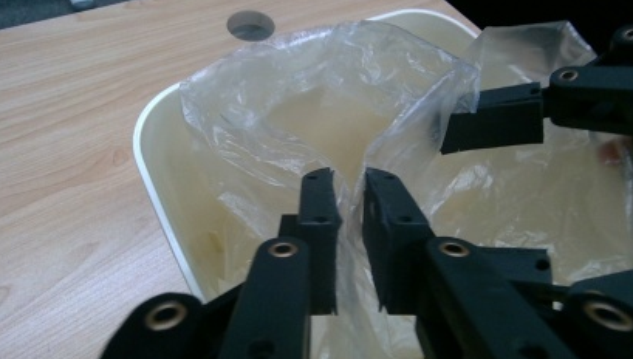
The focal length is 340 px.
Operator: Depth estimate for pixel (564,112), please. In inches, please. Answer in a sentence.
Robot: It's 4.4 in away.
Operator: Depth estimate for pixel (596,110), please. In inches, please. Answer in a sentence.
Robot: It's 4.2 in away.
Operator: Depth estimate for pixel (68,333), please. In inches, please. Answer in a sentence.
Robot: It's 7.8 in away.
Operator: Depth estimate for pixel (45,256), please. In inches, please. Answer in a sentence.
Robot: It's 8.5 in away.
Operator: Depth estimate for pixel (95,133), please. In inches, please. Answer in a sentence.
Robot: It's 10.4 in away.
Operator: Depth estimate for pixel (522,101), please. In inches, please. Answer in a sentence.
Robot: It's 4.0 in away.
Operator: What distance is pixel (161,194) from the camera at in inches? Tell me briefly.
Robot: Maybe 4.2 in.
